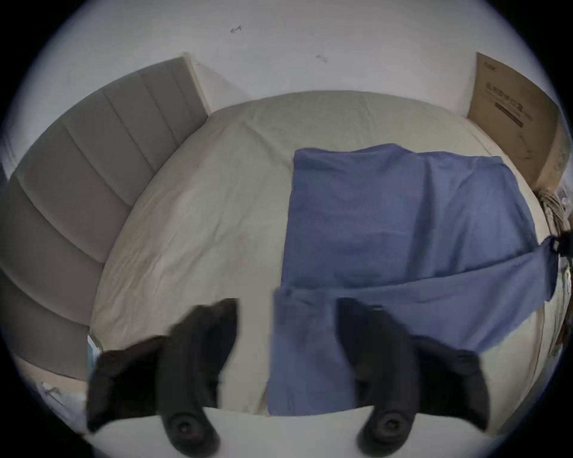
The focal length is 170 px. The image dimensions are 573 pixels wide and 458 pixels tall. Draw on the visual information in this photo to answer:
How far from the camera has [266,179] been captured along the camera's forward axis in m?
0.259

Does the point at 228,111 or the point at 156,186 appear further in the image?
the point at 228,111

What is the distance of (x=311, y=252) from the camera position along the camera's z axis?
0.180 m

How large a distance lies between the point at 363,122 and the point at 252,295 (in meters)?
0.440

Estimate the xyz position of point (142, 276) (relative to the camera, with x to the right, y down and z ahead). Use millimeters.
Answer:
(-230, 74, 200)

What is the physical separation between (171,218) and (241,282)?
19.5 centimetres

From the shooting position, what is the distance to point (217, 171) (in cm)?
30.5

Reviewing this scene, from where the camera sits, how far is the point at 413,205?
0.189 m

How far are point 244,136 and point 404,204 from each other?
381 millimetres

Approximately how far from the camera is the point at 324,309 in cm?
14.5

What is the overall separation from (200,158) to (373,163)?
384 mm

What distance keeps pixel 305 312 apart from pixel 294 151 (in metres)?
0.269

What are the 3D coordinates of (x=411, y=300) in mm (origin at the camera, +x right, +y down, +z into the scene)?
(123, 70, 130)

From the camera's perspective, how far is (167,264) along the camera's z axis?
203 mm

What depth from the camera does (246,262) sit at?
0.610 feet

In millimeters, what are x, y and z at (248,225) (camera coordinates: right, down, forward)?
(-49, -6, 215)

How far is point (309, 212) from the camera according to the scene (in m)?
0.209

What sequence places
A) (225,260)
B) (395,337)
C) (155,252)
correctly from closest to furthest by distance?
1. (395,337)
2. (225,260)
3. (155,252)

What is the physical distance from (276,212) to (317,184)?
73 millimetres

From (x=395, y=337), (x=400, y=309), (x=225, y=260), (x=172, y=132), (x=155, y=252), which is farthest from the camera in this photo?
(x=172, y=132)

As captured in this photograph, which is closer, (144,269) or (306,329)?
(306,329)

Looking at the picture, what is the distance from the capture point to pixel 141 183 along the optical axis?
0.354 meters

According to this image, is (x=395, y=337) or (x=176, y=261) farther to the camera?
(x=176, y=261)
